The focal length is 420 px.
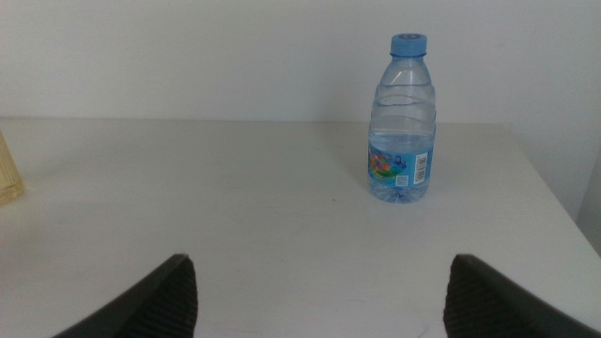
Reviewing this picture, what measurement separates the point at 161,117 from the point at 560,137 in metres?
0.607

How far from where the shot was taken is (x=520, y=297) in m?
0.090

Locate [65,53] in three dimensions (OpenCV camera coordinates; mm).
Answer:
(-357, -175, 649)

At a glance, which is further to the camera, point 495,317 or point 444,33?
point 444,33

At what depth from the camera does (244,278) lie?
359 mm

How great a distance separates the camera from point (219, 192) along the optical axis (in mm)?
478

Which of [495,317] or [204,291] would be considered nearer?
[495,317]

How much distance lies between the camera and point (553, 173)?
651 millimetres

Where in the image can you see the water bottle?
[403,132]

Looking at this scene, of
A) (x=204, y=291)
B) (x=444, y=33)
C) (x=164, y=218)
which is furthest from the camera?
(x=444, y=33)

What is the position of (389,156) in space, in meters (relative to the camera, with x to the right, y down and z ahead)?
(0.087, -0.012, 0.418)

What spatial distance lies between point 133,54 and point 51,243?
13.19 inches

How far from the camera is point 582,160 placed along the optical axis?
634 millimetres

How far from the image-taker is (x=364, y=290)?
34.0cm

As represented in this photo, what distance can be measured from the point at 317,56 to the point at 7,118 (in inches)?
20.66

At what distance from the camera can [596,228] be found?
636mm

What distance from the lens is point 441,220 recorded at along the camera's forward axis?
1.379 ft

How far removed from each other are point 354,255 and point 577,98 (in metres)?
0.434
